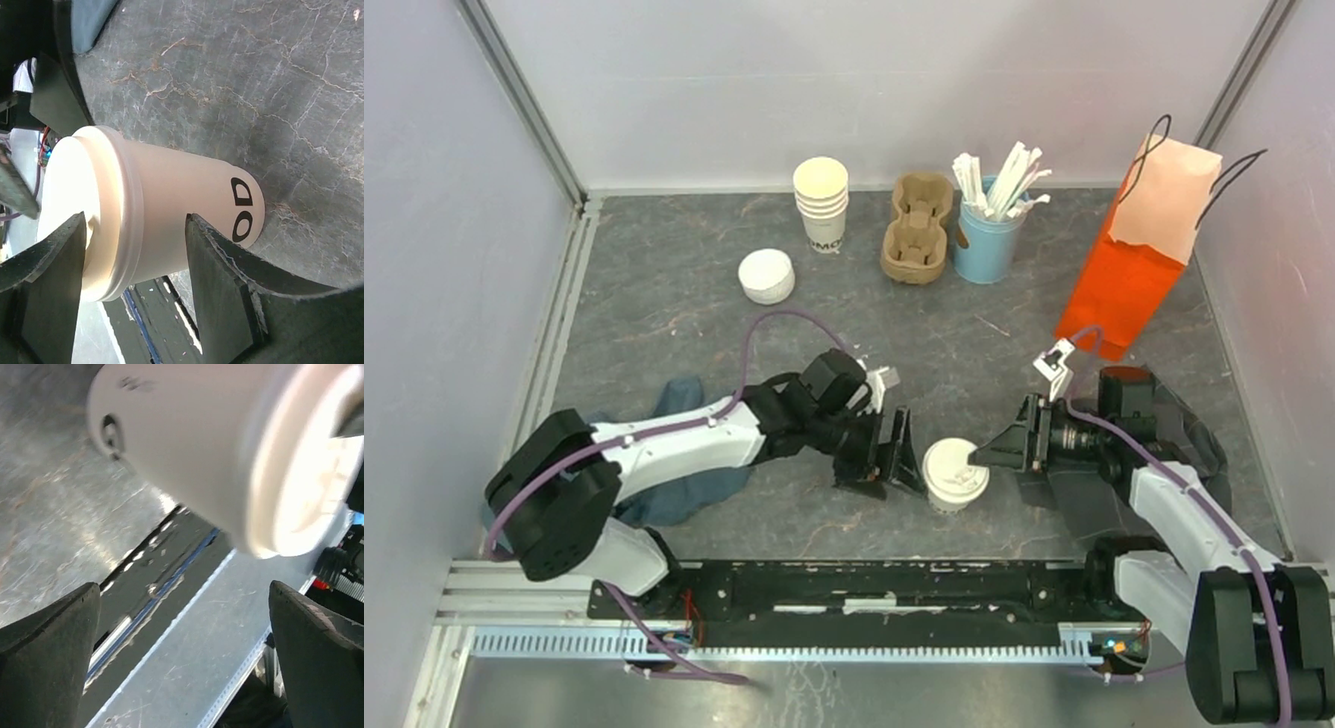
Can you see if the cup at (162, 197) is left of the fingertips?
No.
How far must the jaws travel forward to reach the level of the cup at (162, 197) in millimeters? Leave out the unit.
8
